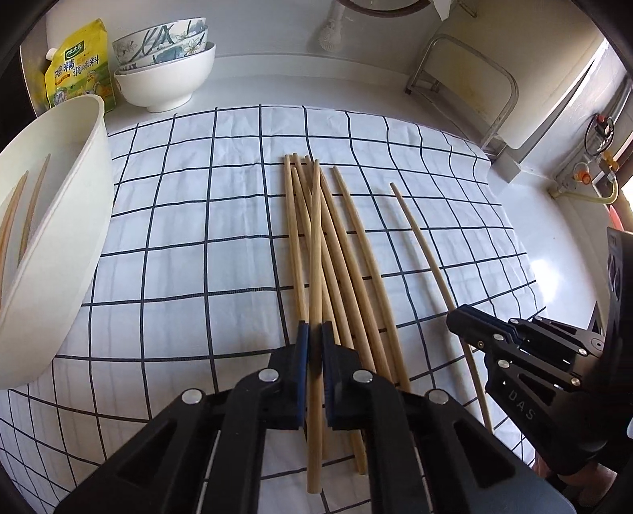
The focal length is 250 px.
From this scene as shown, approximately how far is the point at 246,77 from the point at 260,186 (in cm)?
26.6

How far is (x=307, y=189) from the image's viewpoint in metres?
0.196

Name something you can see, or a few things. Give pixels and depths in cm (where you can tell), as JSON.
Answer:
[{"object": "yellow seasoning pouch", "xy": [77, 66]}, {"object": "metal rack", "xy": [513, 98]}, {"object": "white tub", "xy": [55, 222]}, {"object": "white checked cloth", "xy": [195, 222], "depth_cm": 16.6}]

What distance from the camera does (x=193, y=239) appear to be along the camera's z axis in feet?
0.521

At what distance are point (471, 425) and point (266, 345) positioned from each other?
0.381ft

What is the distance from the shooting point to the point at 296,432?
115mm

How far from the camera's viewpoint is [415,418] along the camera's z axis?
0.063m

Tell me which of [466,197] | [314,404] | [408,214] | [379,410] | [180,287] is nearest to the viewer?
[379,410]

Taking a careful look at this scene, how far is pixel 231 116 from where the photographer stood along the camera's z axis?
214 millimetres

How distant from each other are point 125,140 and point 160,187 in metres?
0.100

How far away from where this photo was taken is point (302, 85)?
0.318m

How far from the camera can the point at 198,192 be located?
179 mm

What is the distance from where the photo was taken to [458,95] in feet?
1.005

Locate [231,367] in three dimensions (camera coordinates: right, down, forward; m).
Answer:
(-0.049, 0.064, 0.126)

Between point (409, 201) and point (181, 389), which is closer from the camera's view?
point (181, 389)

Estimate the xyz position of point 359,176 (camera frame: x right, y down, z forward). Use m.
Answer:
(0.042, -0.078, 0.225)

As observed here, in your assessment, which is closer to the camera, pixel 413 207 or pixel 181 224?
pixel 181 224

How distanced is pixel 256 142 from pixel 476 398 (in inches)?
11.85
